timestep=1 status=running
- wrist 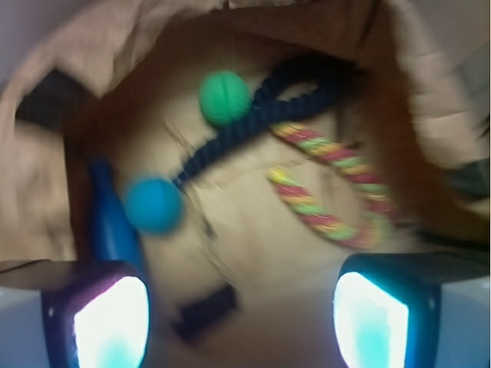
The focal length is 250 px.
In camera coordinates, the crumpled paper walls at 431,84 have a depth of 11.8cm.
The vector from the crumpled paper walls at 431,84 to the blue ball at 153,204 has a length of 16.6cm.
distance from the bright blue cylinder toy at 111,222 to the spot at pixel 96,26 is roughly 11.3cm
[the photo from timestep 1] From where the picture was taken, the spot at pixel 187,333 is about 18.0cm away.
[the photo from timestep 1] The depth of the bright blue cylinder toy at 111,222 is 16.3cm.
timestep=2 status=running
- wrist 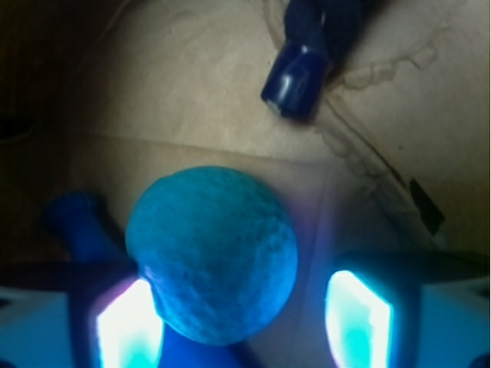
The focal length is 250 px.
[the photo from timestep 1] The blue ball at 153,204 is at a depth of 15.7cm.
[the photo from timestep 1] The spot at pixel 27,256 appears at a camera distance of 9.9cm.
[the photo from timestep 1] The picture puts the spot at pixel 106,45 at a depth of 12.2cm.
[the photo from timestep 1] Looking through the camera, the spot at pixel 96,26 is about 12.0cm away.
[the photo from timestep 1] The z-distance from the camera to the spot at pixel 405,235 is 18.1cm.
